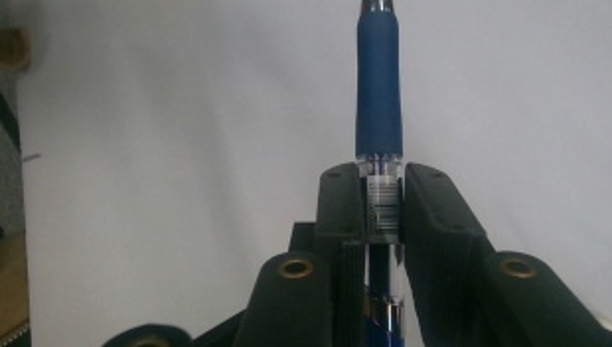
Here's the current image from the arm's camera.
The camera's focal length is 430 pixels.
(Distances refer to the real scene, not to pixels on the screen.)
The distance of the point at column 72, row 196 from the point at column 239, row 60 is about 11 cm.
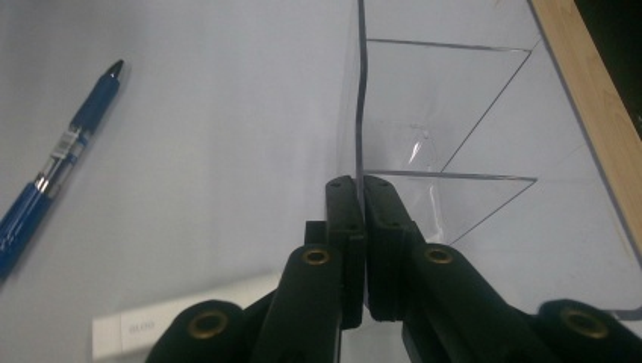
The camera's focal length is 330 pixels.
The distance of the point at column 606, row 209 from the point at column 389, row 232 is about 29 cm.
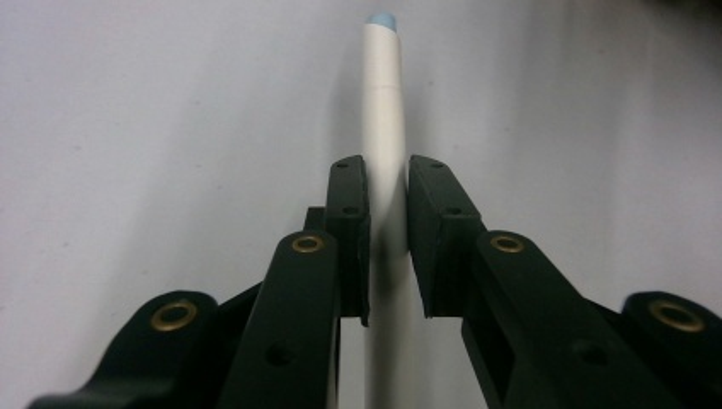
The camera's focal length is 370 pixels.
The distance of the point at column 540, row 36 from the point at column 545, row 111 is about 4 cm.
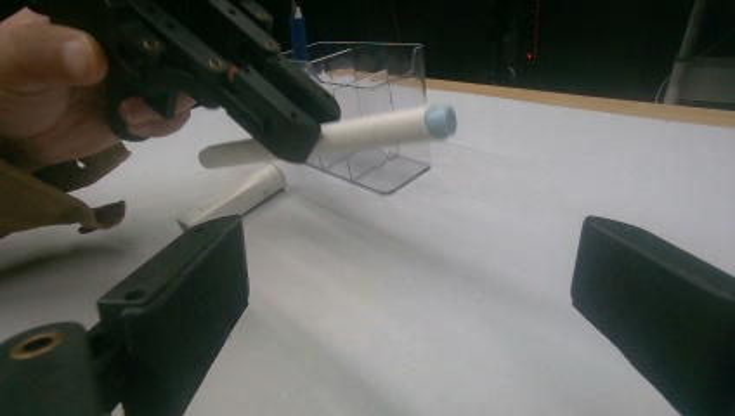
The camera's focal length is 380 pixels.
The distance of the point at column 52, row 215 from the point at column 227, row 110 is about 17 cm.
